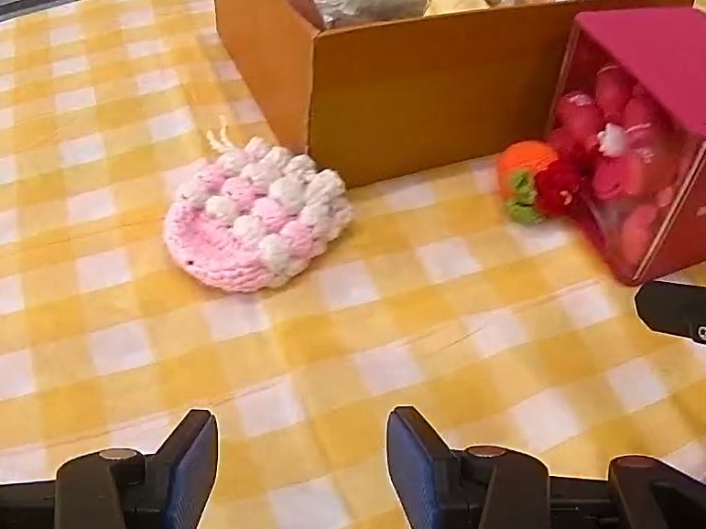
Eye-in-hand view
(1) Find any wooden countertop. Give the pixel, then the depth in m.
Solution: not in the image
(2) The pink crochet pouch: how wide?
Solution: approx. 0.091 m
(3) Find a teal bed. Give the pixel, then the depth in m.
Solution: no teal bed in this image
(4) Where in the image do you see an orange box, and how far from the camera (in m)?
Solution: [421, 100], 0.374 m
